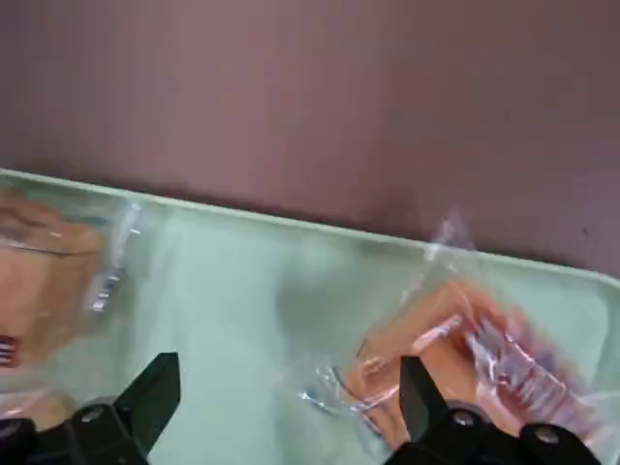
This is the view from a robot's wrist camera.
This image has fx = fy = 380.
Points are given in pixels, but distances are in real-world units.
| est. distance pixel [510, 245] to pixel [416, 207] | 4.9 cm |
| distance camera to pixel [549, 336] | 18.5 cm |
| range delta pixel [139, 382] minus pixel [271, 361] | -9.1 cm |
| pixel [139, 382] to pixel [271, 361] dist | 9.9 cm |
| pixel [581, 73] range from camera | 16.8 cm |
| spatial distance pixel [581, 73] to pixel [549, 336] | 12.5 cm |
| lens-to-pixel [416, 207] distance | 18.6 cm |
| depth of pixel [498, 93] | 17.3 cm |
